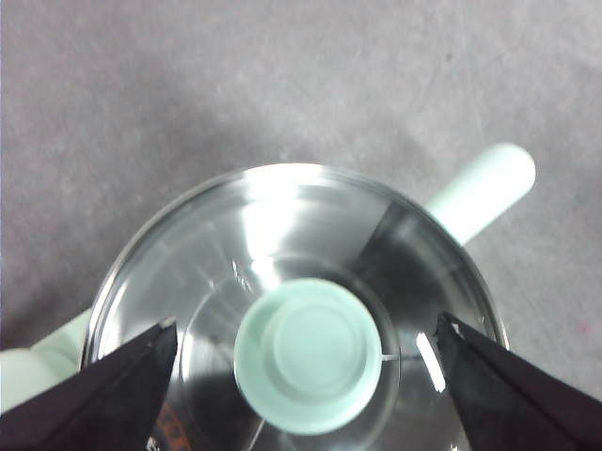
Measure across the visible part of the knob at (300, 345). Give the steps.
Real size: about 4.8 cm
Opposite edges: (268, 294), (349, 422)
Size in the image = sqrt((349 - 268)^2 + (422 - 294)^2) = 151 px
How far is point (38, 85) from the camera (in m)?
0.35
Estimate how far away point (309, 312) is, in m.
0.12
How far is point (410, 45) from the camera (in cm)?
39.9
